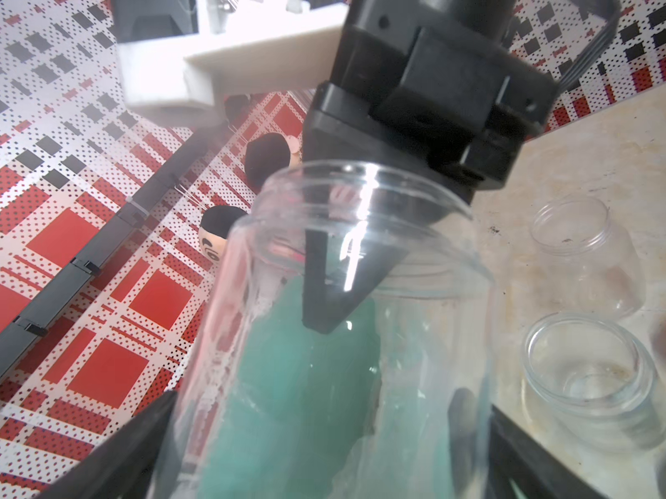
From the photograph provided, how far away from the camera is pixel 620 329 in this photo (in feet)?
0.80

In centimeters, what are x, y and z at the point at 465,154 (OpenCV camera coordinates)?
(3.9, -2.7, 8.6)

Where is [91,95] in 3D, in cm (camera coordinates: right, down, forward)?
(-38.6, -23.0, 42.4)

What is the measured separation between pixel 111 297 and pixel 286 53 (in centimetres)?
45.7

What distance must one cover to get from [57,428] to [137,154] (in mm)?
384

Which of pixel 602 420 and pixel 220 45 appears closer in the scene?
pixel 220 45

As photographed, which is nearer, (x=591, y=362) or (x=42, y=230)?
(x=591, y=362)

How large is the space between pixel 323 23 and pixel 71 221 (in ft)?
1.56

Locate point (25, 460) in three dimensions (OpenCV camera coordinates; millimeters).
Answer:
(-370, 237, 319)

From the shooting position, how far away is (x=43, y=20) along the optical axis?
399 mm

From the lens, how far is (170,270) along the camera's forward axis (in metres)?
0.46

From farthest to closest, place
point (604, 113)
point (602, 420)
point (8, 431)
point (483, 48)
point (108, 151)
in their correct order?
point (604, 113) > point (108, 151) > point (8, 431) > point (602, 420) > point (483, 48)

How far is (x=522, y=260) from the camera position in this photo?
440 mm

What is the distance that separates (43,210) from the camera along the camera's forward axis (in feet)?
1.20

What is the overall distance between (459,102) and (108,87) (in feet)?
1.92

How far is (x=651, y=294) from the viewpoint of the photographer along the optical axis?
0.32 m

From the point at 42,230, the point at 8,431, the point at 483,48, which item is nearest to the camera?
the point at 483,48

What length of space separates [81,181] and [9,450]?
1.079 ft

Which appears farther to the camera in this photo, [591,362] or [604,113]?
[604,113]

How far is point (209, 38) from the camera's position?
93 millimetres

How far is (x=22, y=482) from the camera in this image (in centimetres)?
31.5

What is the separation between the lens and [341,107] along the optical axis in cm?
9.1

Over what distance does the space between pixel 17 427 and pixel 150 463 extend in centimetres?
43.9
